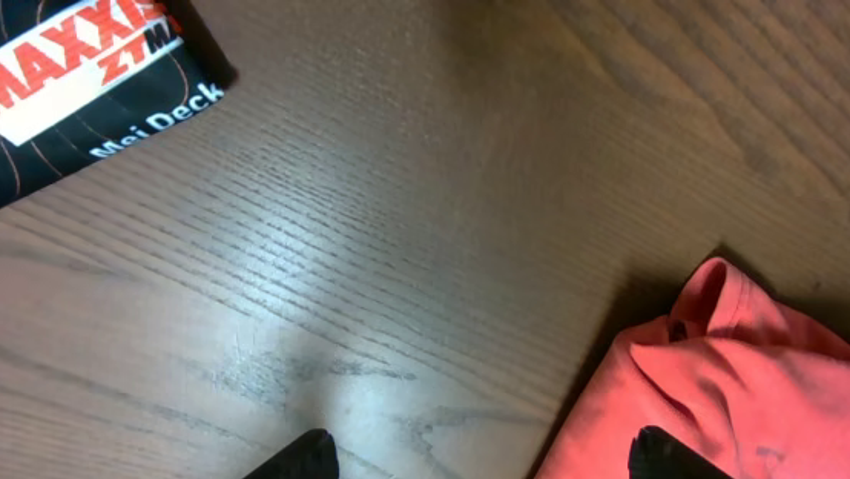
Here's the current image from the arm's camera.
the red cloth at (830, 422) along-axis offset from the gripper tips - 13.3cm.
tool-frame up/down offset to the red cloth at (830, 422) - Down: 11.4cm.
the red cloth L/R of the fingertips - Right.
